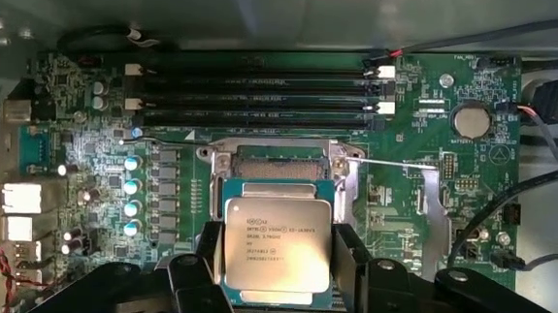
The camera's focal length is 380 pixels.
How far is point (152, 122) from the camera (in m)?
0.241
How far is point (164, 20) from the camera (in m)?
0.181
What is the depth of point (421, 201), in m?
0.232
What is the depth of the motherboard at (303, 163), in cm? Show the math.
Actual size ≈ 30.7 cm
Edges: (18, 167), (517, 161)
Size in pixels = sqrt((517 - 18)^2 + (167 - 161)^2) = 499 px
Distance = focal length * actual size / size in pixels = 380 * 30.7 / 499 = 23.4 cm
